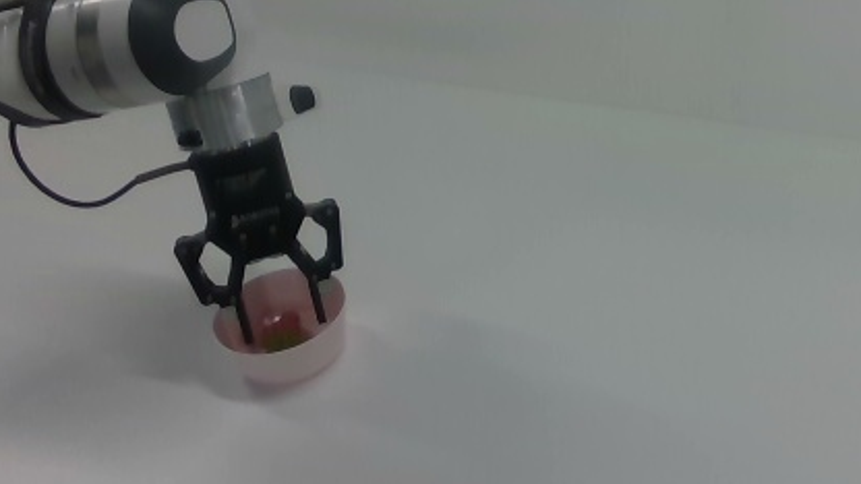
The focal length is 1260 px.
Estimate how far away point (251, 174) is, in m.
1.035
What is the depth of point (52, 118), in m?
0.972
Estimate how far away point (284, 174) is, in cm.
106.4
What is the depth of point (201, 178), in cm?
104.1
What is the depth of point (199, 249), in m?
1.068
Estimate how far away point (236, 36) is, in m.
1.017
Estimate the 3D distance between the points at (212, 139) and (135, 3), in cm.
14.7
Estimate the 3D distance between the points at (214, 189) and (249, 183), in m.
0.030
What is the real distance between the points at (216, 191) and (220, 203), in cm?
1.1
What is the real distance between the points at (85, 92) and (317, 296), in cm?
27.2
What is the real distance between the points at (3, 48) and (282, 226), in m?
0.267
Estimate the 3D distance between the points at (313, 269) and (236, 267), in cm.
6.4
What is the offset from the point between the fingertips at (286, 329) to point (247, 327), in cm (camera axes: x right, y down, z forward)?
-3.0, -0.4, -1.9
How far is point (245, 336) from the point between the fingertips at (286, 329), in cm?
3.7
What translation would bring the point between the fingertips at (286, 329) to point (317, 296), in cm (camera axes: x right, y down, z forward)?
2.9, -3.0, -1.0
